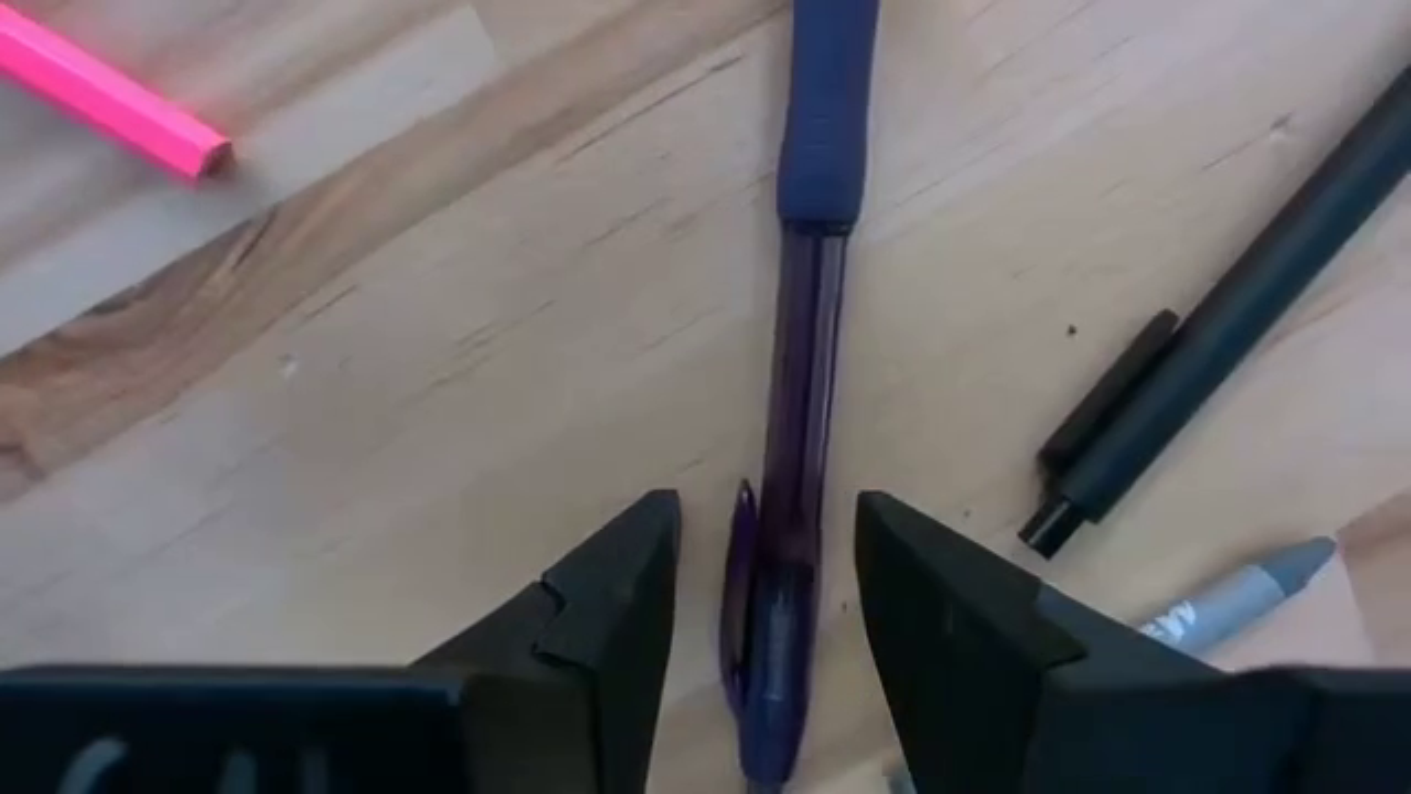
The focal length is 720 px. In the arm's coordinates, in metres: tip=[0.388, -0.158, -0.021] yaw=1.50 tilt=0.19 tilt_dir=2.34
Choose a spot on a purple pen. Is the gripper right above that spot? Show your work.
Purple pen: at (799, 398)
Going straight down, the gripper lands at: (776, 528)
Gap right in the picture ≈ 0.000 m
Gap up in the picture ≈ 0.023 m
Picture right, in the arm's axes = (cos(yaw), sin(yaw)) = (cos(1.50), sin(1.50)) = (0.071, 0.997)
Picture up, in the arm's axes = (-sin(yaw), cos(yaw)) = (-0.997, 0.071)
Move = gap right · picture right + gap up · picture up = 0.000 · (0.071, 0.997) + 0.023 · (-0.997, 0.071) = (-0.023, 0.002) m
New position = tip + move = (0.388, -0.158) + (-0.023, 0.002) = (0.365, -0.156) m
Distance to move = √((-0.023)² + 0.002²) = 0.023 m
Lined up (within 0.02 m)? 0.023 ≥ 0.02, so no
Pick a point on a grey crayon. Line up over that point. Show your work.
Grey crayon: at (1246, 596)
Going straight down, the gripper lands at: (776, 528)
Gap right in the picture ≈ 0.074 m
Gap up in the picture ≈ -0.011 m
Picture right, in the arm's axes = (cos(yaw), sin(yaw)) = (cos(1.50), sin(1.50)) = (0.071, 0.997)
Picture up, in the arm's axes = (-sin(yaw), cos(yaw)) = (-0.997, 0.071)
Move = gap right · picture right + gap up · picture up = 0.074 · (0.071, 0.997) + (-0.011) · (-0.997, 0.071) = (0.016, 0.073) m
New position = tip + move = (0.388, -0.158) + (0.016, 0.073) = (0.404, -0.085) m
Distance to move = √(0.016² + 0.073²) = 0.075 m
Already lined up (within 0.02 m)? 0.075 ≥ 0.02, so no
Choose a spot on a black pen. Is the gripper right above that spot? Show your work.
Black pen: at (1235, 312)
Going straight down, the gripper lands at: (776, 528)
Gap right in the picture ≈ 0.062 m
Gap up in the picture ≈ 0.033 m
Picture right, in the arm's axes = (cos(yaw), sin(yaw)) = (cos(1.50), sin(1.50)) = (0.071, 0.997)
Picture up, in the arm's axes = (-sin(yaw), cos(yaw)) = (-0.997, 0.071)
Move = gap right · picture right + gap up · picture up = 0.062 · (0.071, 0.997) + 0.033 · (-0.997, 0.071) = (-0.028, 0.064) m
New position = tip + move = (0.388, -0.158) + (-0.028, 0.064) = (0.360, -0.094) m
Distance to move = √((-0.028)² + 0.064²) = 0.070 m
Lined up (within 0.02 m)? 0.070 ≥ 0.02, so no
